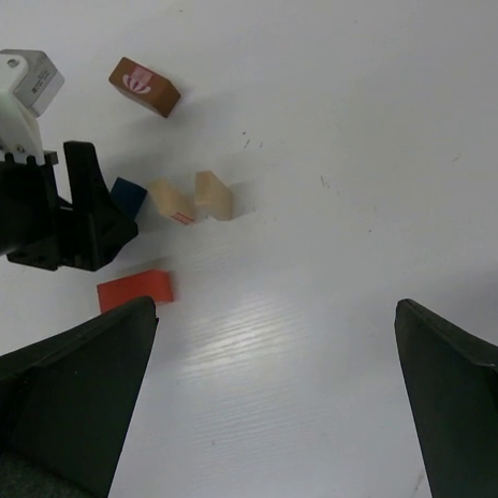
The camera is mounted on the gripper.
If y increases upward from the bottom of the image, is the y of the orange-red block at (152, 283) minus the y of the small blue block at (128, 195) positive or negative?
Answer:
negative
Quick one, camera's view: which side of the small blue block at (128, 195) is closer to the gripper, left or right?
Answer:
right
